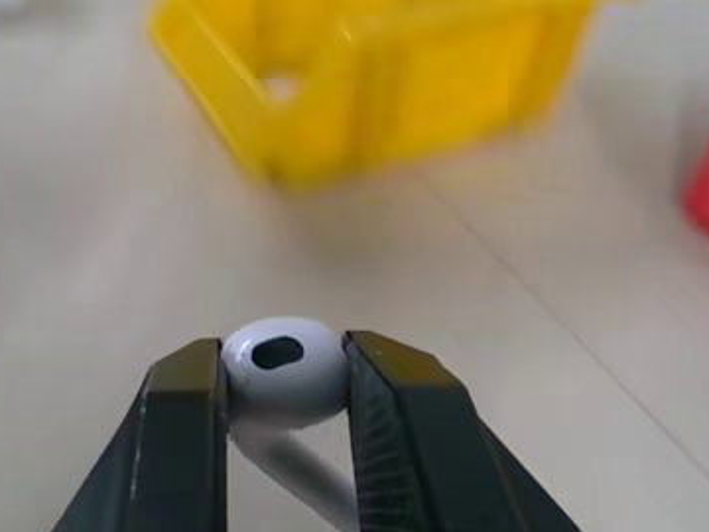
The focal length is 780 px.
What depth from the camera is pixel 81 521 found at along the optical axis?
0.062 m

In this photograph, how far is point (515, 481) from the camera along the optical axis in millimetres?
70

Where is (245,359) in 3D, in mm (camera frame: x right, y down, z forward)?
(-14, 12, 97)

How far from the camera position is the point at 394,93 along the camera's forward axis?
326mm

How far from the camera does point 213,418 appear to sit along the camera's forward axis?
7.2cm

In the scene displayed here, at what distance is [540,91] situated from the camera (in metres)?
0.377

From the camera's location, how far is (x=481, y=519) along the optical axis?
0.065 metres

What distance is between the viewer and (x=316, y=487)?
0.361 ft

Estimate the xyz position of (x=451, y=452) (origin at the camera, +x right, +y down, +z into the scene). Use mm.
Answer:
(8, 16, 70)

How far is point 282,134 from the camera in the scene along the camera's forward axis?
1.034ft

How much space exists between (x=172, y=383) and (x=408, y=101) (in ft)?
0.891

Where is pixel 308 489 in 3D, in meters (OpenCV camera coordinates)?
(-0.007, 0.032, 0.110)

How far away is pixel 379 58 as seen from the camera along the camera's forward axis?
1.006 feet
